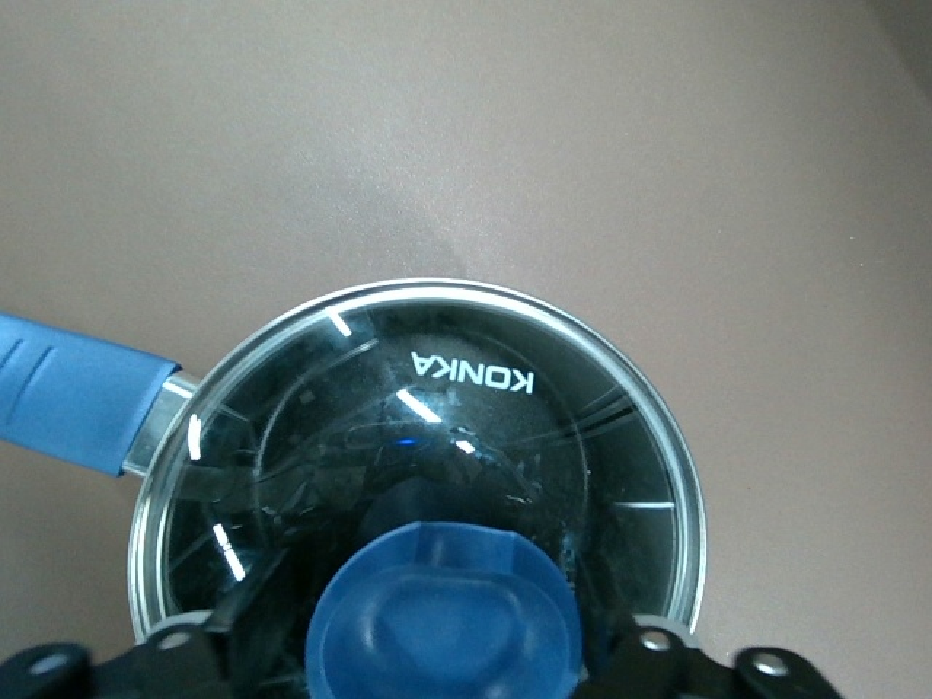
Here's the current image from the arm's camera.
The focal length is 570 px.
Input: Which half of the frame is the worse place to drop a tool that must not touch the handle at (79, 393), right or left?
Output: Left
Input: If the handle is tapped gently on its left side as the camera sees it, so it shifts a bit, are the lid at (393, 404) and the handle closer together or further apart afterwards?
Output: Closer together
